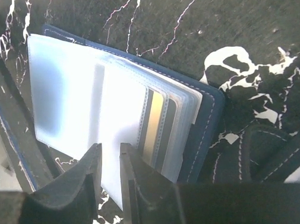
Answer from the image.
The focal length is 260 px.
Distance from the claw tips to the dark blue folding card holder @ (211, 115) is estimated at six centimetres.
